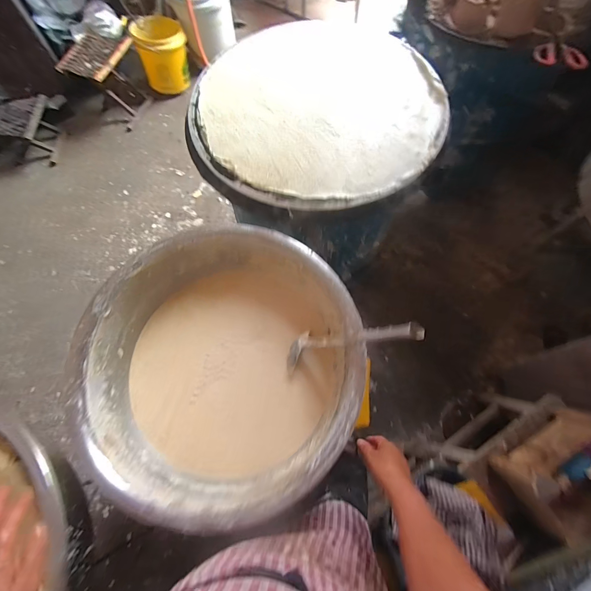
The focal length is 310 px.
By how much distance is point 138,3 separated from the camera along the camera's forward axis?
5.077ft

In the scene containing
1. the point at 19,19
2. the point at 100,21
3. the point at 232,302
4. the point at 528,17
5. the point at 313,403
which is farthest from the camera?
the point at 100,21

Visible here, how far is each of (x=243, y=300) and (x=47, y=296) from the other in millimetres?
1160

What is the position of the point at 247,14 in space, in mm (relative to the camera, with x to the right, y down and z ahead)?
(-324, -1913, 2104)

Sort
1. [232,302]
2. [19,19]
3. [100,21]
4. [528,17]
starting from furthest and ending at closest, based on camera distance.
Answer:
1. [100,21]
2. [19,19]
3. [528,17]
4. [232,302]

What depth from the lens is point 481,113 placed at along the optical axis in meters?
1.057

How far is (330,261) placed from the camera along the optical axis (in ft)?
3.130

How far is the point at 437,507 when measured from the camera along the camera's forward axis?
0.722 m

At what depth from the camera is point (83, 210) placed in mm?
1544

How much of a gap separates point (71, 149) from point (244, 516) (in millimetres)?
1971

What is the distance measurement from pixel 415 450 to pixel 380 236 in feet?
2.621

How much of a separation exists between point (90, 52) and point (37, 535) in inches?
78.20

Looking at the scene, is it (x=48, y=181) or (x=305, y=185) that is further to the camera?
(x=48, y=181)

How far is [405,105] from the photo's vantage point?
0.736m

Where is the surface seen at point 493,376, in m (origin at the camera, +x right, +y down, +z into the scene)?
(0.776, 0.316, 1.209)

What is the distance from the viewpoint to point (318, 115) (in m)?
0.739

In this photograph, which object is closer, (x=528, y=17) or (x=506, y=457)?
(x=506, y=457)

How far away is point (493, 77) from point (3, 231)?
2.134 meters

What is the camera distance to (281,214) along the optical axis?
648 mm

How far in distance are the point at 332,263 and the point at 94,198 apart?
1.340 m

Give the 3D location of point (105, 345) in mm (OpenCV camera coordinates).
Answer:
(-397, 106, 647)

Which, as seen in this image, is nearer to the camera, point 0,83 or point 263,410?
point 263,410

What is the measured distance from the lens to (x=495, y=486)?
774 mm
